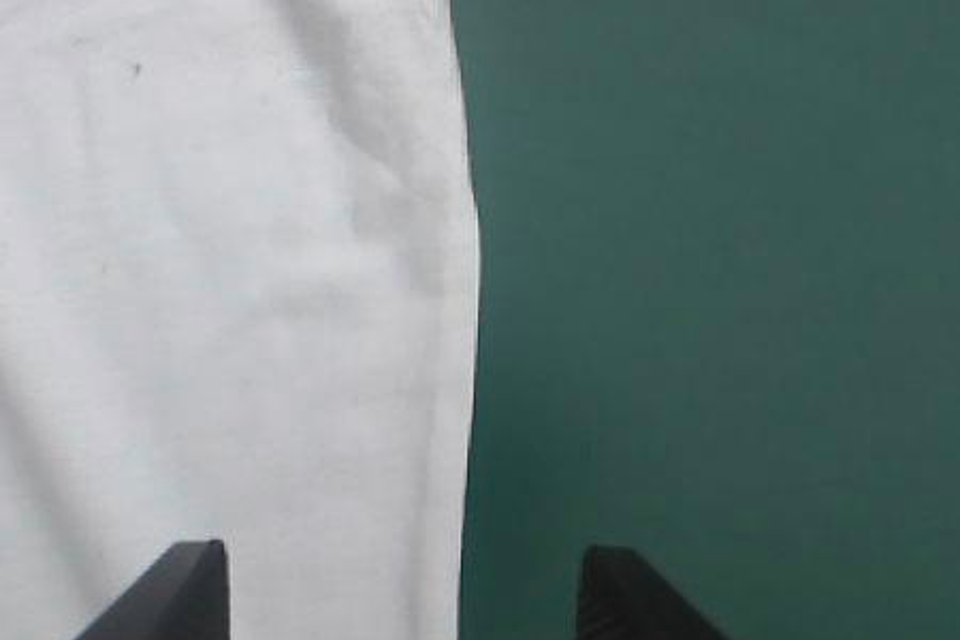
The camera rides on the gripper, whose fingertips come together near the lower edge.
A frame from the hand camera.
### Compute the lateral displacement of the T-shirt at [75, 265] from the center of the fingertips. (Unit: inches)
3.1in to the left

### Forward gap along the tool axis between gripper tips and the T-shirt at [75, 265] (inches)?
5.7in

